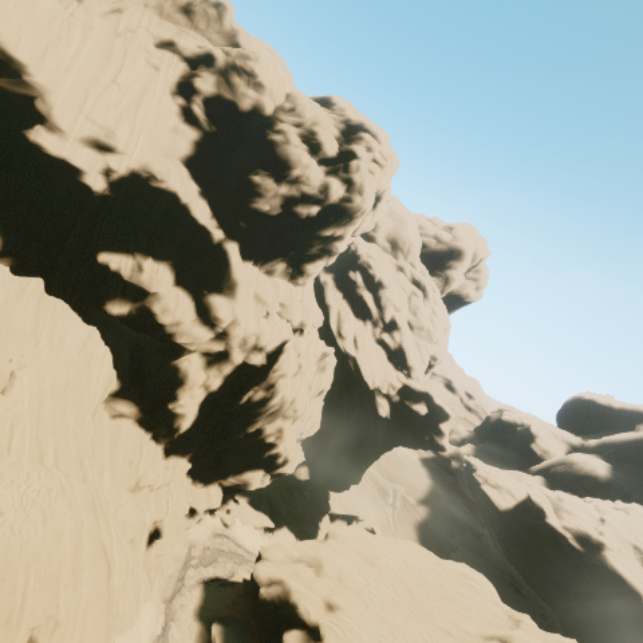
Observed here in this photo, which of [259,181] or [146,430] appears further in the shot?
[259,181]

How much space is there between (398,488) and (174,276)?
63.8 metres

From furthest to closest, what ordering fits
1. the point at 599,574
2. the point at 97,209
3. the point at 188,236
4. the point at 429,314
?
the point at 429,314, the point at 599,574, the point at 188,236, the point at 97,209

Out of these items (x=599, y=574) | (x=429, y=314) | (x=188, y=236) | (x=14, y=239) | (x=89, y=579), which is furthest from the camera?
(x=429, y=314)

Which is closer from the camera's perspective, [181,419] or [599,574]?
[181,419]

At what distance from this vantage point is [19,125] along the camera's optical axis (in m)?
24.6

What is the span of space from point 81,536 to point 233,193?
24790 millimetres

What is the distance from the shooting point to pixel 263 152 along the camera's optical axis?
3437 centimetres

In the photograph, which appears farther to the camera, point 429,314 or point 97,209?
point 429,314

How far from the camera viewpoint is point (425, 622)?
90.7ft

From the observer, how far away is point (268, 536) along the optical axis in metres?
44.5

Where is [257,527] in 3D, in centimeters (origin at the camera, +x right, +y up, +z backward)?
(-654, -2050, -4403)

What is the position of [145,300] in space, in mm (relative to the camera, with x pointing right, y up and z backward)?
(-12472, 1516, -29366)

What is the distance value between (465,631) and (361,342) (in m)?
30.8

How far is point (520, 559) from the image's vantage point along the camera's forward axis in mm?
57126

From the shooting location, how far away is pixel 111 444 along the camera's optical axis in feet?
87.4

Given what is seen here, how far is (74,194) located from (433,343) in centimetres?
4792

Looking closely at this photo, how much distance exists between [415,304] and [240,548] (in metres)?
39.0

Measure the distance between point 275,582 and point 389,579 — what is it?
7785 mm

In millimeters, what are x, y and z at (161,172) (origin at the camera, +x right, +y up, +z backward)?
(-11497, 10731, -29334)

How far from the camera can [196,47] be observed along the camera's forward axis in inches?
1347

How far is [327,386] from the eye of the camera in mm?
46349

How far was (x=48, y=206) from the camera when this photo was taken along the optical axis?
26720 millimetres
